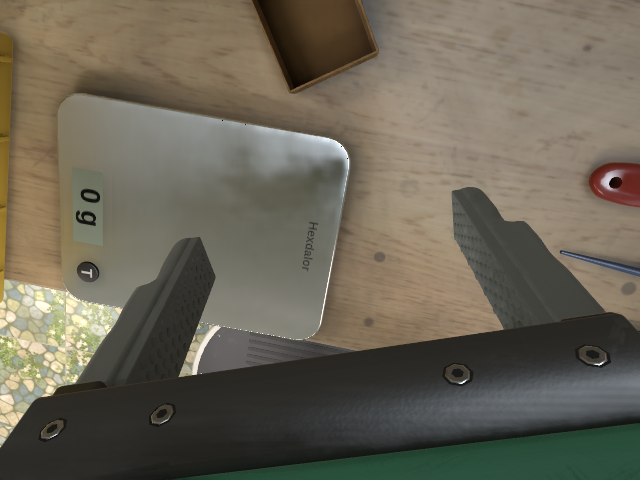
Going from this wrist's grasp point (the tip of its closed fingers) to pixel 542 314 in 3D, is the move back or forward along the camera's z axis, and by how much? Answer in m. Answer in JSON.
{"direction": "back", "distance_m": 0.071}

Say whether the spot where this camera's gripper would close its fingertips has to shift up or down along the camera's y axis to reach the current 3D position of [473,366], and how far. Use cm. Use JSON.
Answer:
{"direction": "down", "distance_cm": 2.2}

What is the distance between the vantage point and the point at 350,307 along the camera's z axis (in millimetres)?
366

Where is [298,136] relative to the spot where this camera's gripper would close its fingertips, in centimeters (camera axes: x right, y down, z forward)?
(-1.8, -7.3, 14.2)

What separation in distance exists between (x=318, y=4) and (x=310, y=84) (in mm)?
57

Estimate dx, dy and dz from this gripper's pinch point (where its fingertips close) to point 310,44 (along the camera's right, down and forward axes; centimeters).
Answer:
(-0.9, -13.6, 13.7)

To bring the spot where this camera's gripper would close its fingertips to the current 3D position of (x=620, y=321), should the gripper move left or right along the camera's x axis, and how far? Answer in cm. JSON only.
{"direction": "right", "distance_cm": 4.7}

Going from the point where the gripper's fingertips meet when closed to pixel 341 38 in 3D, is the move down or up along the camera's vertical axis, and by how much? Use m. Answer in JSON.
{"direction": "up", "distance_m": 0.139}

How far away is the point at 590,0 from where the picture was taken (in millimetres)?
284

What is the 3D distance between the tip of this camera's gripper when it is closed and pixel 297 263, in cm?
17.5

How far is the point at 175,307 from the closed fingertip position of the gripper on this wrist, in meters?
0.061

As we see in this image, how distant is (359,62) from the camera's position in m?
0.288

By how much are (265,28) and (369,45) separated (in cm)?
7.3

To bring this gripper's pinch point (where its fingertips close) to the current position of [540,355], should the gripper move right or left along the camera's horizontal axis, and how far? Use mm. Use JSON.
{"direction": "right", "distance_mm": 33}

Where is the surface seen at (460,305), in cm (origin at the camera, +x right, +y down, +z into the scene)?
(11.7, 5.5, 35.8)

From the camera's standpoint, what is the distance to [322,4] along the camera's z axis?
294 mm

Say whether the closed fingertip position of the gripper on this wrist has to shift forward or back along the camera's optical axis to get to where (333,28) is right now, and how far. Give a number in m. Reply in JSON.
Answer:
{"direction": "forward", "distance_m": 0.133}

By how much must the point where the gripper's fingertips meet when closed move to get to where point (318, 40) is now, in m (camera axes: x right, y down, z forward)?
(-0.004, -0.138, 0.136)

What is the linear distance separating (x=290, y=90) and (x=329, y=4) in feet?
0.220

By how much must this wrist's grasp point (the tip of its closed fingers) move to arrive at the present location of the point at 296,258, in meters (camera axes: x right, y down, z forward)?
(-0.021, 0.016, 0.171)
